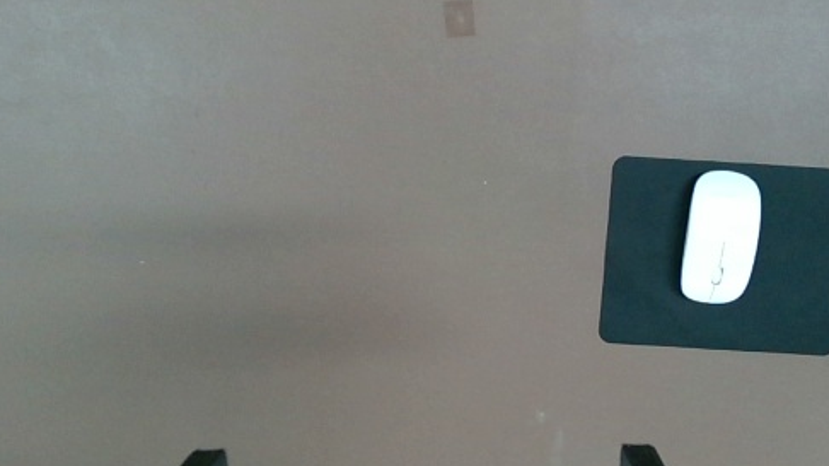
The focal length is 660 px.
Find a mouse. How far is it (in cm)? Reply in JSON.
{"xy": [724, 217], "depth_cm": 54.5}
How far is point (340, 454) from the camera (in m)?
0.596
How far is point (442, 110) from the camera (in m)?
0.551
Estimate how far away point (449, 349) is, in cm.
57.9
